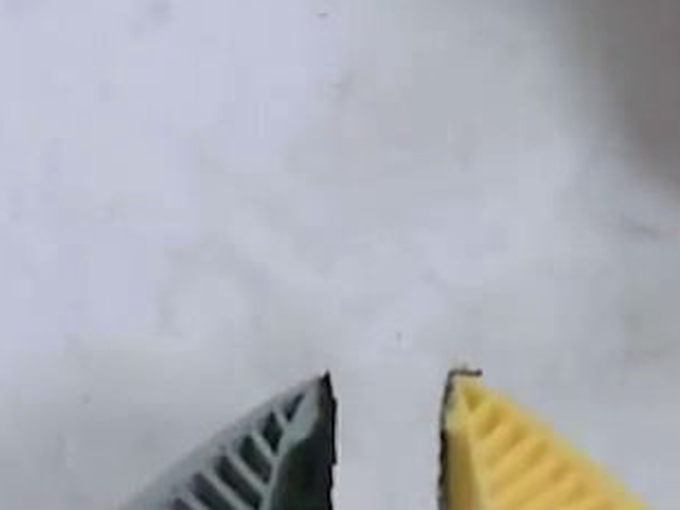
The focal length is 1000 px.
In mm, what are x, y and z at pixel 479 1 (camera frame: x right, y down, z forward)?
(33, -60, 233)

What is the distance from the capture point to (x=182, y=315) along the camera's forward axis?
0.20 metres

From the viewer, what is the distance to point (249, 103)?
0.720 ft

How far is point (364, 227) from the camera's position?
0.20 metres

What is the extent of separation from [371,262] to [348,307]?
11 mm

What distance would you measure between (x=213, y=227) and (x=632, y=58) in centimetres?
10.1

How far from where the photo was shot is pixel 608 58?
8.76 inches

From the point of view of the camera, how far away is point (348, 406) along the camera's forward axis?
18.6 cm

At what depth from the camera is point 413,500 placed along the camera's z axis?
17.7 centimetres

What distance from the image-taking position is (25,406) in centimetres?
18.7

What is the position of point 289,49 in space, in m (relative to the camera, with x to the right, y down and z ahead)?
(-0.011, -0.046, 0.228)

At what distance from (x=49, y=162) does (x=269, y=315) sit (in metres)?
0.06

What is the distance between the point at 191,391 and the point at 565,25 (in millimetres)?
119

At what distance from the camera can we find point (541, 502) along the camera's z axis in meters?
0.11

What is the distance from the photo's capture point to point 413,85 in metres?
0.22

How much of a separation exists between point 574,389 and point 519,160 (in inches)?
2.05

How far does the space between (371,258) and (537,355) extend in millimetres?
38

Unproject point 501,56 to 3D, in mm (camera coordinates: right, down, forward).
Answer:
(37, -45, 224)
